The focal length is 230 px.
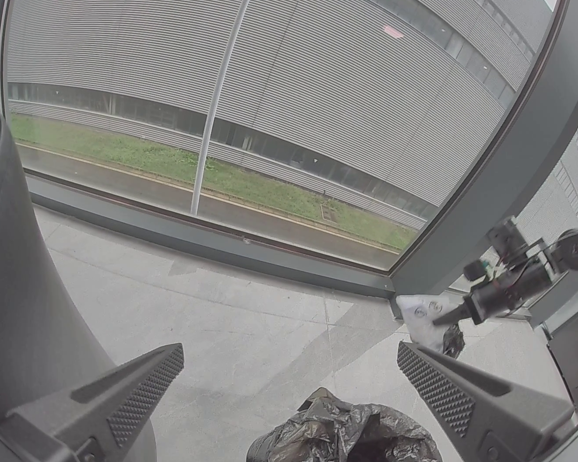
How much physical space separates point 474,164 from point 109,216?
101.6 centimetres

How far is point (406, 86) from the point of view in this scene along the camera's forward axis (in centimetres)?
41.7

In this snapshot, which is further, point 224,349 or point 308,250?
point 308,250

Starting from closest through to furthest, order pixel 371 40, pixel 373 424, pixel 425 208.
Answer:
pixel 373 424, pixel 371 40, pixel 425 208

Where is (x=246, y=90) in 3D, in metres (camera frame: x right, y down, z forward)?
(-0.089, -0.297, 0.430)

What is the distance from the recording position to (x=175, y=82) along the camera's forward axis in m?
0.41

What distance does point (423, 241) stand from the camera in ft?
2.17

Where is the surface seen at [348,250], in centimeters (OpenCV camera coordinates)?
(19.1, 6.4, 71.6)

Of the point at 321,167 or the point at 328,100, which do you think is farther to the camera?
the point at 321,167

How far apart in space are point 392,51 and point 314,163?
1.016ft

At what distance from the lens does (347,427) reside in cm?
18.5

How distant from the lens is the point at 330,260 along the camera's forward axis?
0.72 metres

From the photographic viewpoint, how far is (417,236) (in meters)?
0.68

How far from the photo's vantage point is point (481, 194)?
491 mm

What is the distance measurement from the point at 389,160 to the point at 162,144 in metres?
0.56

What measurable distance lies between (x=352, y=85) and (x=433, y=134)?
0.24 metres

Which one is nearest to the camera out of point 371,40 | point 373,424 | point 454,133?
point 373,424

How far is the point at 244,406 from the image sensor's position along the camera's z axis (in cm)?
36.1

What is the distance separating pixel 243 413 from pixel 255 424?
3.1 centimetres

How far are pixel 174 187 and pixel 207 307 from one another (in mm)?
325

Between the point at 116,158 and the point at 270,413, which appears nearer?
the point at 270,413

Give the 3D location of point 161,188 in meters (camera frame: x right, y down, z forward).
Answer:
(-0.344, -0.116, 0.562)

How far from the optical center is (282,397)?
15.72 inches
